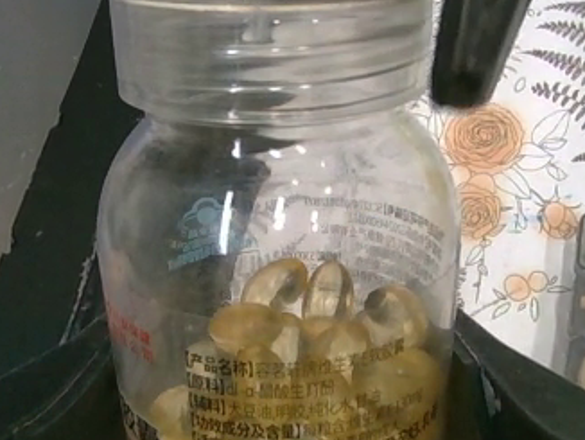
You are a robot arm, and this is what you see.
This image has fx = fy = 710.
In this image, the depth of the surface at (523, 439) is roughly 8 cm.
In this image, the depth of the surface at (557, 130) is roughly 35 cm.
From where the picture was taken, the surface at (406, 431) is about 9 cm away.
